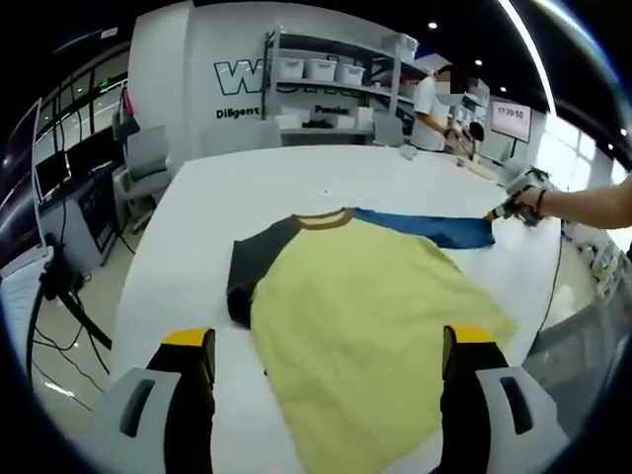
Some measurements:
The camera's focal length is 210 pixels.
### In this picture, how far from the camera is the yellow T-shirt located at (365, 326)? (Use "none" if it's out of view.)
approx. 24.1 centimeters

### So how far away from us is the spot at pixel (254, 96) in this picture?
approx. 204.5 centimeters

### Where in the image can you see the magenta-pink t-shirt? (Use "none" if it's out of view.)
none

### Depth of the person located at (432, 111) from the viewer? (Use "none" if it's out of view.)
approx. 124.5 centimeters

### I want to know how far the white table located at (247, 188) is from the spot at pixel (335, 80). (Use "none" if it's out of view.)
approx. 216.9 centimeters

